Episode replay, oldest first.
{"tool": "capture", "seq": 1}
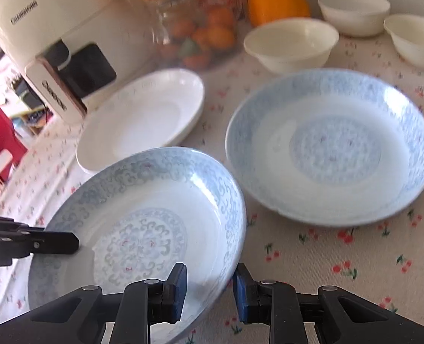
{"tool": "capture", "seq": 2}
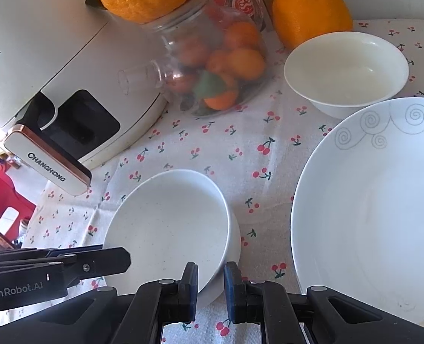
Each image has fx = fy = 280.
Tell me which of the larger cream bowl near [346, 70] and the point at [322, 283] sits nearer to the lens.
the point at [322, 283]

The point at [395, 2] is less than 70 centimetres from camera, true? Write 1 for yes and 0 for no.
1

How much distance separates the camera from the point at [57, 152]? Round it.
27 centimetres

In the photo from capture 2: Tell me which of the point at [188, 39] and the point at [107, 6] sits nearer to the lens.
the point at [107, 6]

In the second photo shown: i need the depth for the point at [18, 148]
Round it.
24 centimetres

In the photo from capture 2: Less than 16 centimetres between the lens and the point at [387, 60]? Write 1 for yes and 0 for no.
0

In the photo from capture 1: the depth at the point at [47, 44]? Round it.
32 centimetres

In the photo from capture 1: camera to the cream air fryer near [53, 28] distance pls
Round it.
31 centimetres

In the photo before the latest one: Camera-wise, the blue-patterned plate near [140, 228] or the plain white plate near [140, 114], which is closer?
the blue-patterned plate

